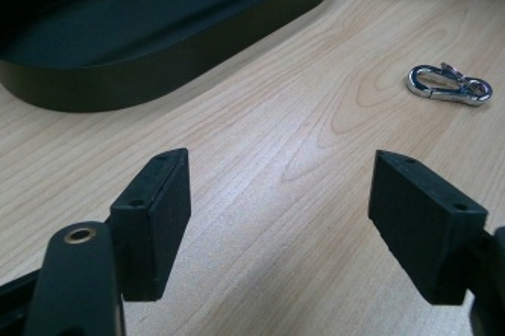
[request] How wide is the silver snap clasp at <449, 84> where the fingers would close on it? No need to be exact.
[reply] Around 2 centimeters, I'd say.
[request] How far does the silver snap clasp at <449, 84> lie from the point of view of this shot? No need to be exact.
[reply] The camera is 20 centimeters from the silver snap clasp at <449, 84>.
